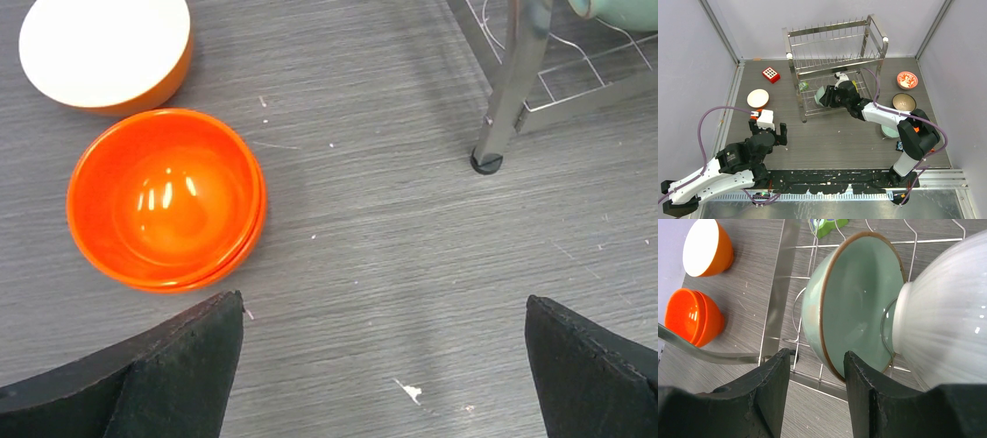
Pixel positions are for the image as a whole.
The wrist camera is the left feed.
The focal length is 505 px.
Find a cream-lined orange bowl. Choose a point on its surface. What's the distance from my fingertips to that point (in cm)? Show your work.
Where the fingertips would meet: pixel (382, 306), depth: about 14.9 cm
Cream-lined orange bowl: pixel (105, 38), depth: about 35.1 cm
Forward = object depth - fingertip depth = 35.1 - 14.9 = 20.2 cm
Right of the fingertips: about -19.9 cm
Down from the fingertips: about -16.4 cm
Total distance = sqrt(forward^2 + right^2 + down^2) = sqrt(20.2^2 + (-19.9)^2 + (-16.4)^2) = 32.8 cm
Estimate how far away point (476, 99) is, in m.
0.390
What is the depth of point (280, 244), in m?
0.359
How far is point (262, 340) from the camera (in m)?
0.340
